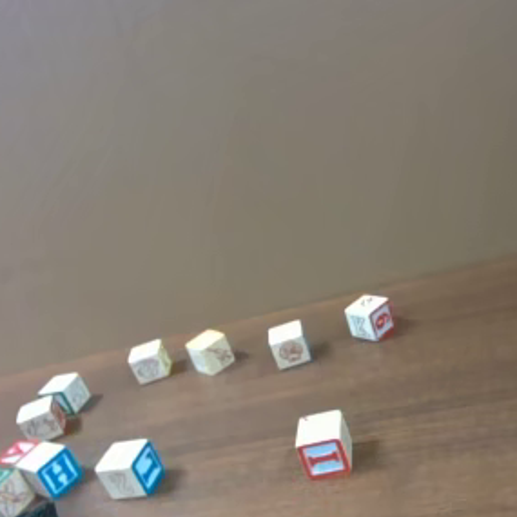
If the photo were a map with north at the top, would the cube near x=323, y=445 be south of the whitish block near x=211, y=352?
yes
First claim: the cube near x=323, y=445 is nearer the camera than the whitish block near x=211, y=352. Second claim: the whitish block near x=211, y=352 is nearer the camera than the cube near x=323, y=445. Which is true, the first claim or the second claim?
the first claim
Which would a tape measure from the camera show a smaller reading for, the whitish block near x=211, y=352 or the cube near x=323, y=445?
the cube
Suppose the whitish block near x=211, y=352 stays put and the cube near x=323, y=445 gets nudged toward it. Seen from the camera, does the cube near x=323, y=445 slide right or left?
left
